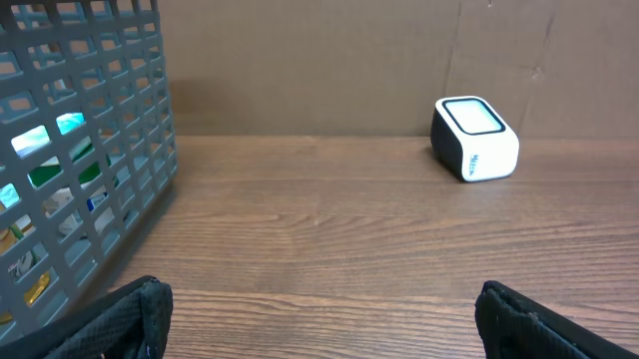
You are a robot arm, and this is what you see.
### the scanner, width
A: 2.0cm
B: 6.7cm
C: 3.7cm
D: 12.3cm
D

### I want to know how far the scanner is from the camera.
A: 82.2cm
B: 44.5cm
B

